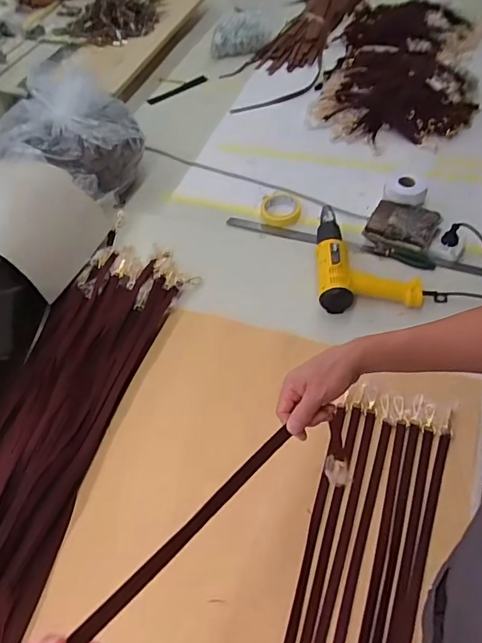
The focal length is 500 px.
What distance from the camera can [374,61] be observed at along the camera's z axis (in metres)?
1.453

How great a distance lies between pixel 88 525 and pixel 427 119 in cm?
124.2

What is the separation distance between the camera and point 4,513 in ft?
2.578

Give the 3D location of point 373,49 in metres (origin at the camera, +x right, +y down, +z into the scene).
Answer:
(0.417, -0.856, 1.561)

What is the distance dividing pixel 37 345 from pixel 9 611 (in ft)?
1.541

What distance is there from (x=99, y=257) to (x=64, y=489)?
517 mm

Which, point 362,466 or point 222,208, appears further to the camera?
point 222,208

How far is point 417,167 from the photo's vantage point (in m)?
1.271

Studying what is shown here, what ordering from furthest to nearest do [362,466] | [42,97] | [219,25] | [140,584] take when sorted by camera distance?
[219,25]
[42,97]
[362,466]
[140,584]

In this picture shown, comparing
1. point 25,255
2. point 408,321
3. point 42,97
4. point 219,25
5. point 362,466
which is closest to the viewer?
point 362,466

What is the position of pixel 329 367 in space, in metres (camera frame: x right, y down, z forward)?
(0.102, 0.052, 0.568)

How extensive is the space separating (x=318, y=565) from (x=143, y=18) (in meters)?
1.958

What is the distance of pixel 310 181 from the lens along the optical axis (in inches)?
51.79

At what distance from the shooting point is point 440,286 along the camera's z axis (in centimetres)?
98.6

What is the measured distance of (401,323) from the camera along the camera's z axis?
3.231 ft

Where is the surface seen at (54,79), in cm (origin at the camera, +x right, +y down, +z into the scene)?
(-45.9, -59.6, 121.9)

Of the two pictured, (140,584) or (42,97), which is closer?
(140,584)

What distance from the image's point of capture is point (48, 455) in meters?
0.842

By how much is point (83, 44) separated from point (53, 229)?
98.2 cm

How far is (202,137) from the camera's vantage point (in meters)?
1.493

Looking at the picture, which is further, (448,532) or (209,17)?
(209,17)

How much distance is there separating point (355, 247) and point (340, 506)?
56.1 cm

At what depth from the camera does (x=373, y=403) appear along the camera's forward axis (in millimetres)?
859
